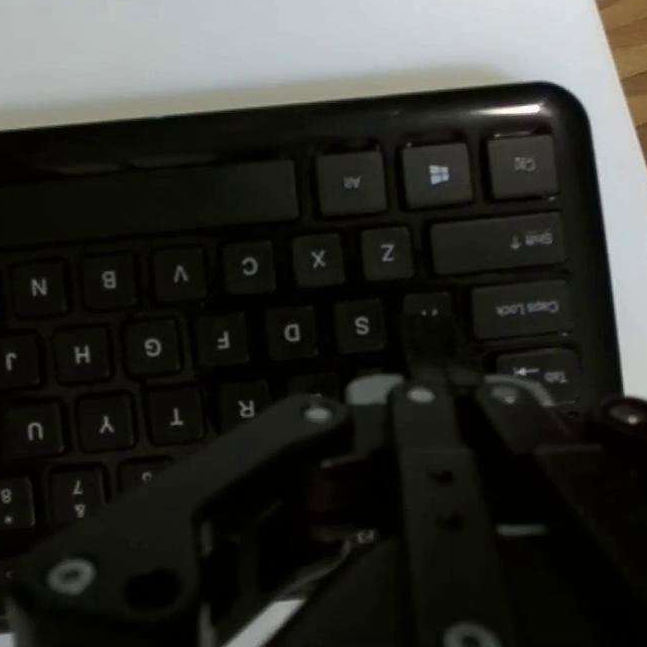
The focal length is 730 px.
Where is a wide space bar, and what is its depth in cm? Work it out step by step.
Position in the image: (193, 197)
Endpoints: (86, 176), (92, 238)
Size in the image = sqrt((92 - 86)^2 + (238 - 176)^2) = 62 px
Real size ≈ 1.7 cm
Depth = focal length * real size / size in the image = 730 * 1.7 / 62 = 20.0 cm
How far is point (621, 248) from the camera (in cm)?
22.1
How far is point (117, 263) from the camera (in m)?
0.198
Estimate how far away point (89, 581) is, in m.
0.085
